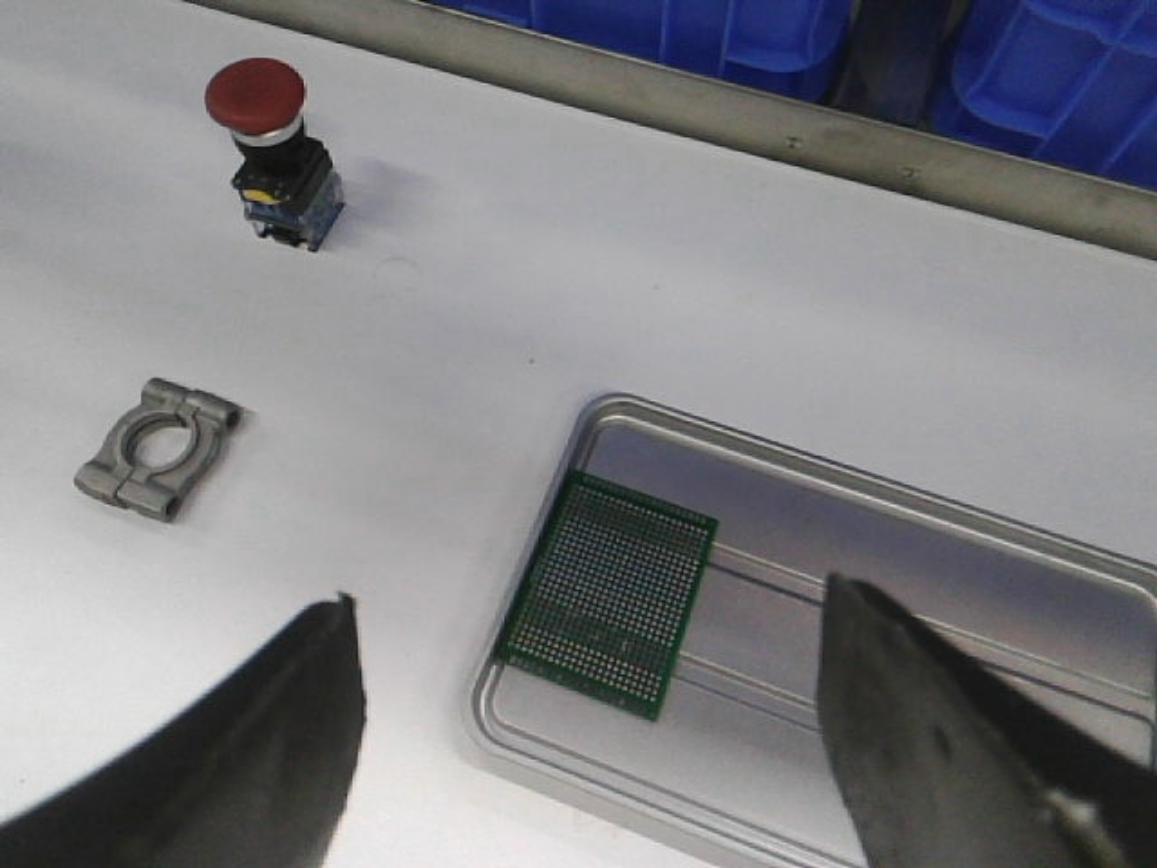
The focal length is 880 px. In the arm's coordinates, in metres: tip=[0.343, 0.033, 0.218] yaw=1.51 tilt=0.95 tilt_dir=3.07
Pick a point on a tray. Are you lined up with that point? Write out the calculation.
Tray: pixel (1054, 613)
Spot straight below the gripper: (586, 863)
Offset right in the image ≈ 0.168 m
Offset up in the image ≈ 0.075 m
Image right, in the arm's axes = (cos(yaw), sin(yaw)) = (cos(1.51), sin(1.51)) = (0.061, 0.998)
Image up, in the arm's axes = (-sin(yaw), cos(yaw)) = (-0.998, 0.061)
Move = offset right × image right + offset up × image up = 0.168 × (0.061, 0.998) + 0.075 × (-0.998, 0.061) = (-0.065, 0.172) m
New position = tip + move = (0.343, 0.033) + (-0.065, 0.172) = (0.278, 0.205) m
Length of the move = √((-0.065)² + 0.172²) = 0.184 m
Lined up (within 0.02 m)? 0.184 ≥ 0.02, so no
